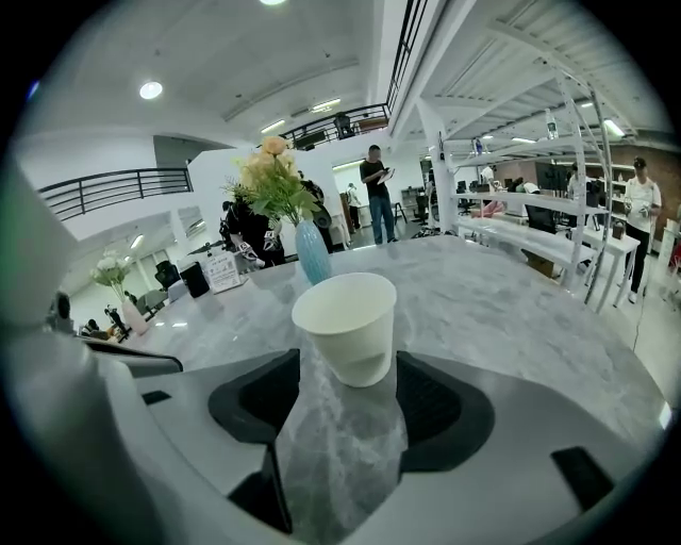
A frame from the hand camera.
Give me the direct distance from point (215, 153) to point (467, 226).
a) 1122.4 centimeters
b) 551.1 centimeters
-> b
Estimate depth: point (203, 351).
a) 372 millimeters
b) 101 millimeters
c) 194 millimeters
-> c
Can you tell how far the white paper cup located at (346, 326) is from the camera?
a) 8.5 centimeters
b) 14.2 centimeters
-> a
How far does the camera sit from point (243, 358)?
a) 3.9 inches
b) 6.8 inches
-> b
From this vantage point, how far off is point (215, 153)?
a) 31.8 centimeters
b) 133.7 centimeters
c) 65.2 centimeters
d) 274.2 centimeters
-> d
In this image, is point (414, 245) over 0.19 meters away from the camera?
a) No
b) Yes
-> b
